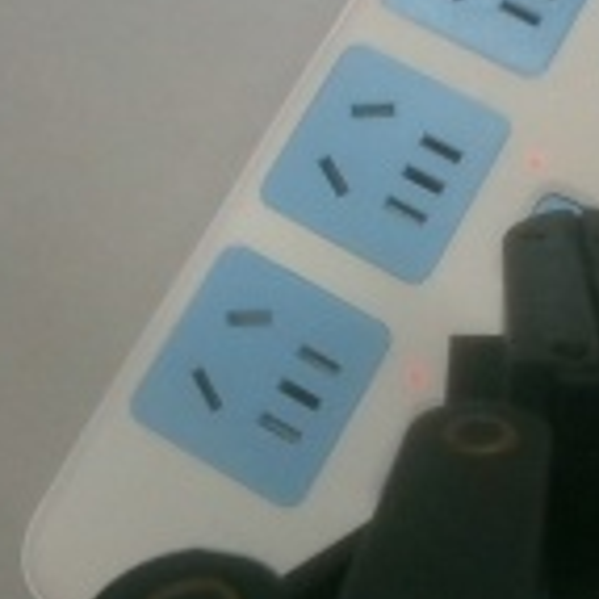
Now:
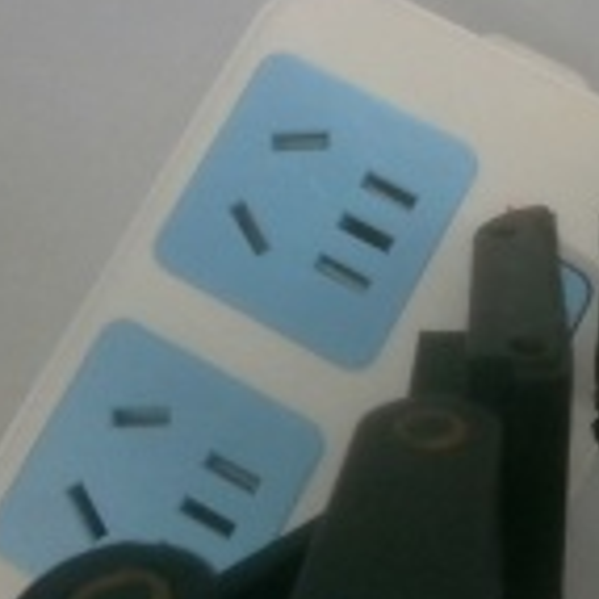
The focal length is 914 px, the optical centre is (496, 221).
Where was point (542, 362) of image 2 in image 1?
on the gripper
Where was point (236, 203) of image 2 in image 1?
out of view
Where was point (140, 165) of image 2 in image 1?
out of view
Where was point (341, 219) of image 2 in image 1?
out of view
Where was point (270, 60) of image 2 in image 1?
out of view
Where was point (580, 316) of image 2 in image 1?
out of view
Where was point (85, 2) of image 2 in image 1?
out of view
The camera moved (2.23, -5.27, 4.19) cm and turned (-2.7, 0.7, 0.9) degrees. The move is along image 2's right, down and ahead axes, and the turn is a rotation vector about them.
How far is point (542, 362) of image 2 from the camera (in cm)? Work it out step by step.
In image 1: it moves with the camera, so can't triangulate
Depth by eye: about 7.7 cm
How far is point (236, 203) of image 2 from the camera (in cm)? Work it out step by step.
In image 1: out of view, so can't triangulate
Depth by eye: about 12.5 cm
